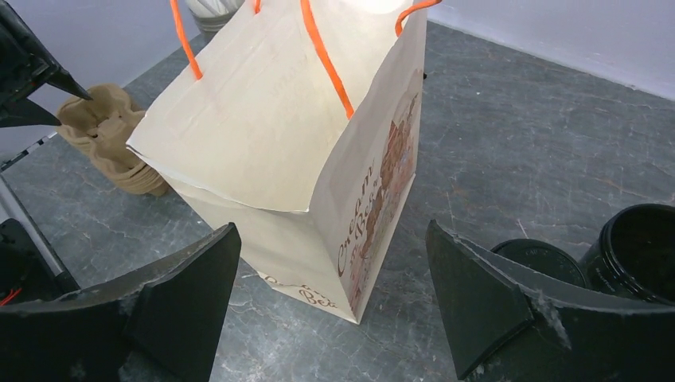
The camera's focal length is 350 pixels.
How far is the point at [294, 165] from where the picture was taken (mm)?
Approximately 382 millimetres.
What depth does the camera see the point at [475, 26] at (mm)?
608 millimetres, roughly.
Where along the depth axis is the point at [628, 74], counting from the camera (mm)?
The depth is 509 millimetres.
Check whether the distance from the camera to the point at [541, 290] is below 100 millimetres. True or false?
true
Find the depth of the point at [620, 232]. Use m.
That's 0.312 metres.
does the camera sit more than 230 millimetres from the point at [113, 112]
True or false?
true
